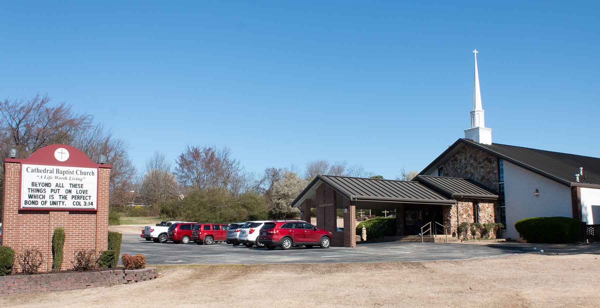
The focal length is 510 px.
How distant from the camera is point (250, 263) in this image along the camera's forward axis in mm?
17922

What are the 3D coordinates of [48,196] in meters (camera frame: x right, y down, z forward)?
(-7.52, 1.27, 15.27)

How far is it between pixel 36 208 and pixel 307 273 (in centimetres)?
830

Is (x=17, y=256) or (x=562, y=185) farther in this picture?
(x=562, y=185)

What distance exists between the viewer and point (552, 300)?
1101 centimetres

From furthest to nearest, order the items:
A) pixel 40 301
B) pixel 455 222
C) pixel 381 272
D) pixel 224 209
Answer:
pixel 224 209 > pixel 455 222 > pixel 381 272 > pixel 40 301

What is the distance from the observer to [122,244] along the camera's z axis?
3078 cm

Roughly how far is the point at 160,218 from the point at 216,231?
27790 mm

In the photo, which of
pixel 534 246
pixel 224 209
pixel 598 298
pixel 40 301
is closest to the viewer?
pixel 598 298

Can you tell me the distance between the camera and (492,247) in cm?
2359

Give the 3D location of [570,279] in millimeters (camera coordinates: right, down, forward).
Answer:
(7259, 3363, 13742)

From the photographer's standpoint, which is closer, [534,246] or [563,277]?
[563,277]

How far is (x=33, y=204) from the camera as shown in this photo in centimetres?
1499

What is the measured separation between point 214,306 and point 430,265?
8041mm

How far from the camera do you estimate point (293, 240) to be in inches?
949

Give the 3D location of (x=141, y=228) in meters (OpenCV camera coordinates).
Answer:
(-15.27, 7.13, 49.16)

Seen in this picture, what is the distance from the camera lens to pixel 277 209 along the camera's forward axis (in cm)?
5672

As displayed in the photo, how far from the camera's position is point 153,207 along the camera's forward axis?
211 feet

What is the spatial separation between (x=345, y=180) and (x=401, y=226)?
262 inches

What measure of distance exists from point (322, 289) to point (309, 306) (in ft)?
6.75

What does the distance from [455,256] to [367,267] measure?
4.95 meters

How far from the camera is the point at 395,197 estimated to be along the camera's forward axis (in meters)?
27.1
